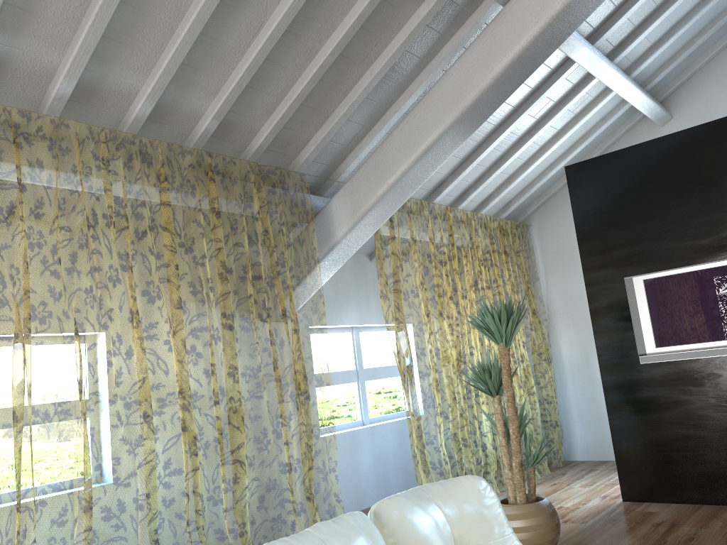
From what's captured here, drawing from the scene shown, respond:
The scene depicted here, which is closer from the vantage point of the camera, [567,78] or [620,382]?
[620,382]

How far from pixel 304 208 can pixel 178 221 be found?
1818mm

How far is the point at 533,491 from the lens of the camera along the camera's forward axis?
389cm

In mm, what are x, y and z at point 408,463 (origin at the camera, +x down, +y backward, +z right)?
(1826, -6031, 432)

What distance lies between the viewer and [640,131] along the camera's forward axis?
20.7ft

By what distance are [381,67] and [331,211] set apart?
3.54 feet

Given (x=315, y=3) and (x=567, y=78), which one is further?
(x=567, y=78)

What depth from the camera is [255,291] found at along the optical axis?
9.14m

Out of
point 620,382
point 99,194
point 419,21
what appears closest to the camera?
point 419,21

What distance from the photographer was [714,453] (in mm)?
4292

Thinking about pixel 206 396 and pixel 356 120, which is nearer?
pixel 356 120

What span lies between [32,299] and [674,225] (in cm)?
729

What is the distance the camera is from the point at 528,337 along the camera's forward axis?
1345 cm

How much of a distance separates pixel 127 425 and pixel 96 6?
6254 millimetres

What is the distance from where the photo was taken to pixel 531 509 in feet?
12.2

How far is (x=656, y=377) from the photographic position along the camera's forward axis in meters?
4.55

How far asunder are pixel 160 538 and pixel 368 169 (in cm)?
553

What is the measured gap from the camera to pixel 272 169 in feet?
31.3

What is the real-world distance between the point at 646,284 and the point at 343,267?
2587mm

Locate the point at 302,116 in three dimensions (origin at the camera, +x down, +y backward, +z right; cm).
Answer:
(-102, -411, -40)

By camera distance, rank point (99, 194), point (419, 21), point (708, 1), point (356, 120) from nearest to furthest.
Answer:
1. point (419, 21)
2. point (356, 120)
3. point (708, 1)
4. point (99, 194)

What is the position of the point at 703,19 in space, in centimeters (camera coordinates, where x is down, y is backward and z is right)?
(-216, -538, 290)

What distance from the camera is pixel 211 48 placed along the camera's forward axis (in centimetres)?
335
